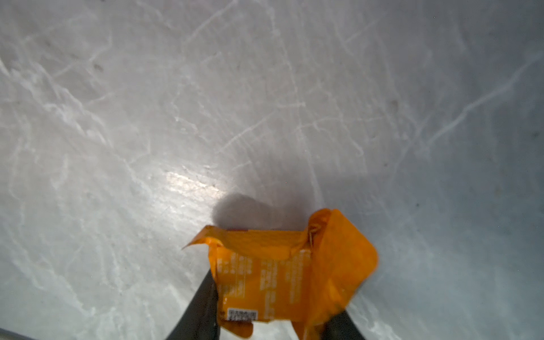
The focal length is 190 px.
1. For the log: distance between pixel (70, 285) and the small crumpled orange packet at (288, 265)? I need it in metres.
Roughly 0.127 metres.
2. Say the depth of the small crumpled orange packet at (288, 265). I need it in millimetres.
Roughly 78 millimetres.
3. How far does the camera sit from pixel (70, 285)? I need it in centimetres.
Roughly 10.9 centimetres.
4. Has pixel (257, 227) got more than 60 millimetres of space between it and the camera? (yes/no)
Yes.
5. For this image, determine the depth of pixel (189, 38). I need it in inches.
Roughly 3.2 inches.
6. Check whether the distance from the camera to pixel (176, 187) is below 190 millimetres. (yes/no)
Yes.
